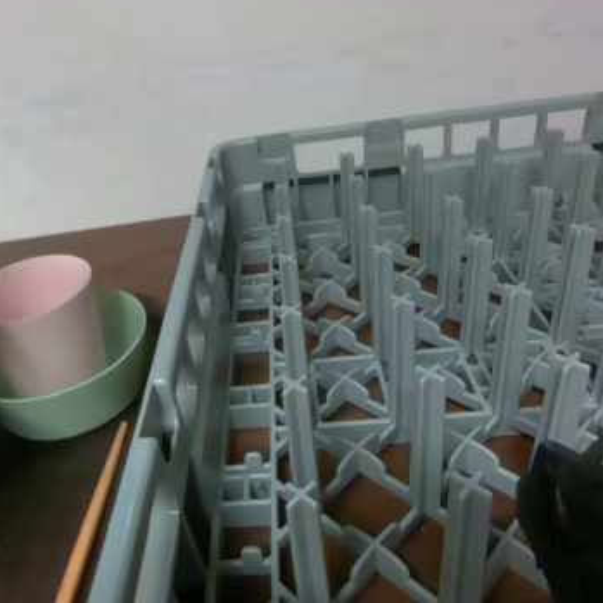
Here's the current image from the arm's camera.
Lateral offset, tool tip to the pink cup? Left 12.3 cm.
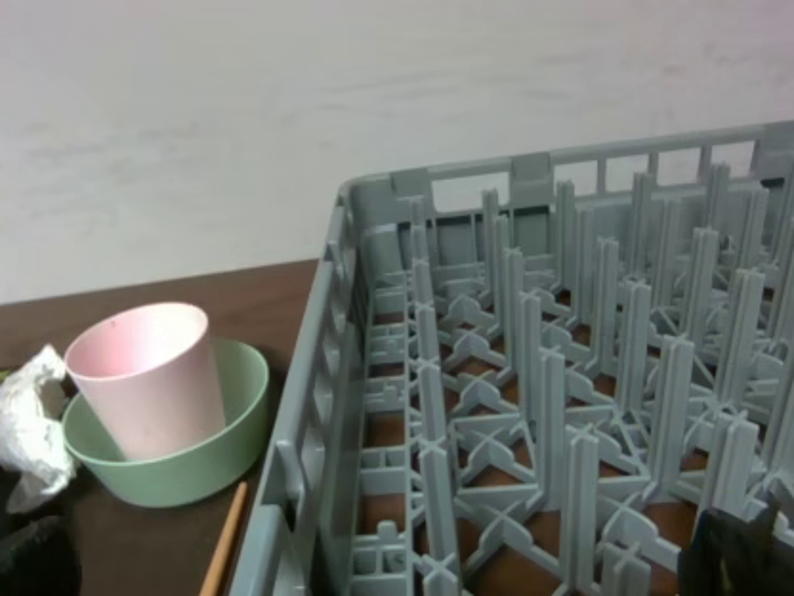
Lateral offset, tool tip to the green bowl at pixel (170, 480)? Left 10.3 cm.
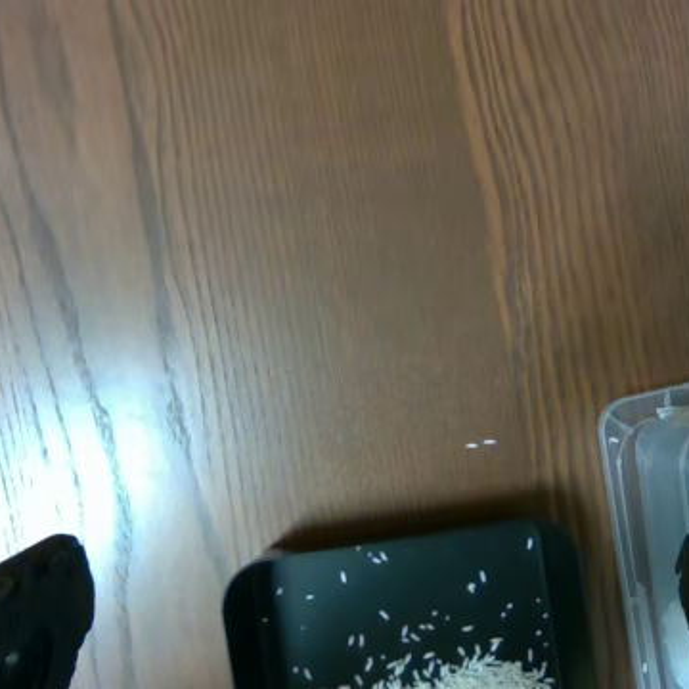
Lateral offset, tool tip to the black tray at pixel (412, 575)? Right 1.9 cm.
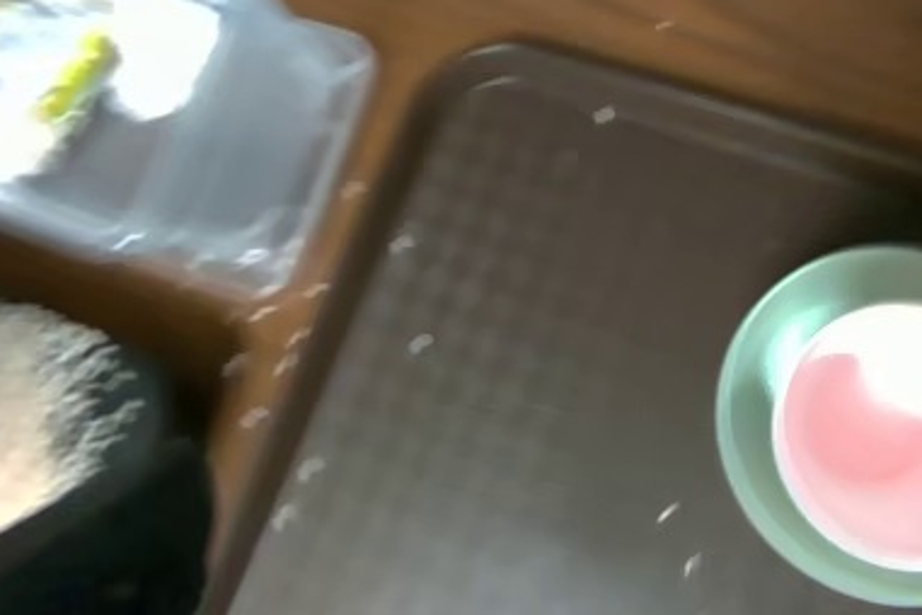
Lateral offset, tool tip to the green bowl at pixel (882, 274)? Right 11.2 cm.
